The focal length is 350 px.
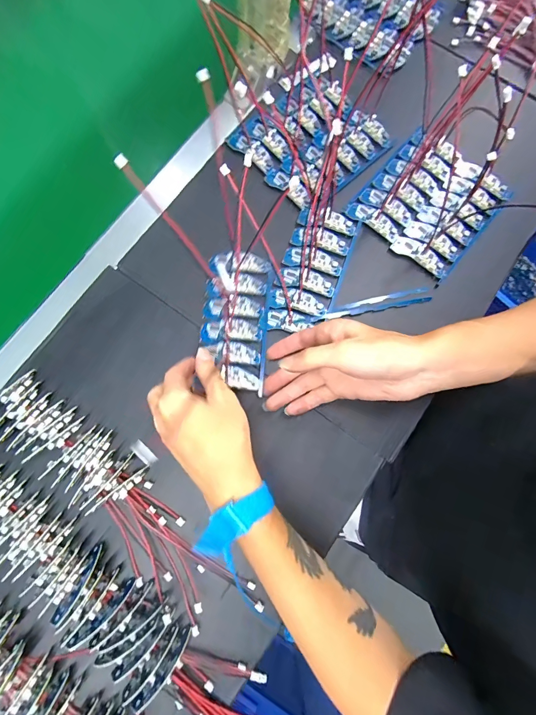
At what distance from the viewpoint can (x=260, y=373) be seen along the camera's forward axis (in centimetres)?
36.0

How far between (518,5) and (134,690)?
2.821 ft

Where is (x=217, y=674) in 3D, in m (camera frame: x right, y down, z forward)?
(-0.046, 0.289, 0.317)

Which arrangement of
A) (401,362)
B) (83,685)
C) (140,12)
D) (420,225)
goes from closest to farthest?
(401,362) < (83,685) < (420,225) < (140,12)

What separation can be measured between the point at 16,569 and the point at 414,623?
467 millimetres

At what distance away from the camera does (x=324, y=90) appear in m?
0.429

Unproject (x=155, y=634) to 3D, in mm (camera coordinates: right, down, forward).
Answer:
(-98, 242, 303)

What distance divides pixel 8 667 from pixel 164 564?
146 millimetres

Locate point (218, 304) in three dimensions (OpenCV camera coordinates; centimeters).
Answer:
(-5.3, -5.8, 37.7)

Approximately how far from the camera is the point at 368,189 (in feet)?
1.342

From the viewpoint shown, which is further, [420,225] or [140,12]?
[140,12]

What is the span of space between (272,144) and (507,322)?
32.4cm

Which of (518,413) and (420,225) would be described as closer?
(518,413)

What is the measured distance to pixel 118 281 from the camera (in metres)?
0.389

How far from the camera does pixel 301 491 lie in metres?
0.354

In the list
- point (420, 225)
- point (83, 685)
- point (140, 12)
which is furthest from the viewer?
point (140, 12)

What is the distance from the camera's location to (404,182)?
1.327ft

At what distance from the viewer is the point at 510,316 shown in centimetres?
31.7

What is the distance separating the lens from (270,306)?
380mm

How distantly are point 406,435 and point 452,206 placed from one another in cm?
27.3

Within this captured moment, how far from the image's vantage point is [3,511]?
331 millimetres

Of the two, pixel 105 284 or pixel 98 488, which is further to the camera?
pixel 105 284

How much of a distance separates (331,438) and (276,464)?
62mm
